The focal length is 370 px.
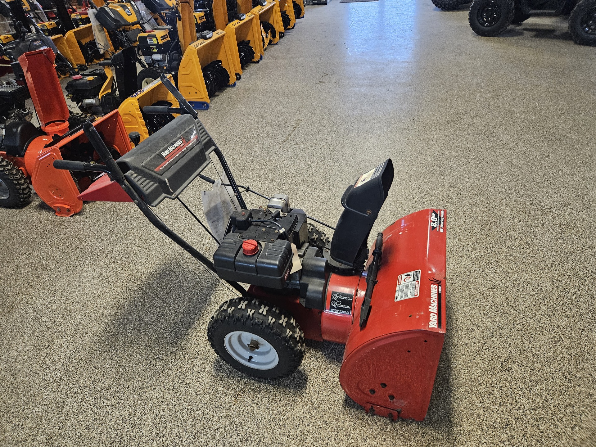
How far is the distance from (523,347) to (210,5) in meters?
5.26

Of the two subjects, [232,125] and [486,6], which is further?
[486,6]

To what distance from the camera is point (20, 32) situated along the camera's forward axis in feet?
14.0

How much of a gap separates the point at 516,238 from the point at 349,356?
1543mm

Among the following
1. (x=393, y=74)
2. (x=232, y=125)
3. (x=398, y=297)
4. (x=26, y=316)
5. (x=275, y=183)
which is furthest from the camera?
(x=393, y=74)

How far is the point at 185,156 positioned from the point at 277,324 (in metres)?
0.69

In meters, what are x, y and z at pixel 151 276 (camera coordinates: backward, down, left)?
(-2.09, 0.30, 0.83)

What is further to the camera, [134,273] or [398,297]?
[134,273]

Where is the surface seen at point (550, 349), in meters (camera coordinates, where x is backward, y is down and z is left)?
(-1.58, 0.54, -1.08)

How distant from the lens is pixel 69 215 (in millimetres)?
2637

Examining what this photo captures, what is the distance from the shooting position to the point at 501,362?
155 centimetres

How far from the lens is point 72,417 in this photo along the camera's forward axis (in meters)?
1.46

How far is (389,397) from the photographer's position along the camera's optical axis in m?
1.25

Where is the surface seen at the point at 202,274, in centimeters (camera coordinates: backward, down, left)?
(-208, 29, 54)

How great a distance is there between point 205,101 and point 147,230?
89.6 inches

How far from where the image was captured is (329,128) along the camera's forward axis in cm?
365

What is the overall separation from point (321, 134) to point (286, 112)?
0.74 meters

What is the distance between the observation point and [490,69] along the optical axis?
4777 millimetres

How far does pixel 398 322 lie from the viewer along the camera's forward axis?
41.2 inches

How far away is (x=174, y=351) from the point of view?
66.2 inches

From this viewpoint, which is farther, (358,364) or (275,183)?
(275,183)

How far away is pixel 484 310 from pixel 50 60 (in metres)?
3.19

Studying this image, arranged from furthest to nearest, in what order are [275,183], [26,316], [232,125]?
[232,125], [275,183], [26,316]
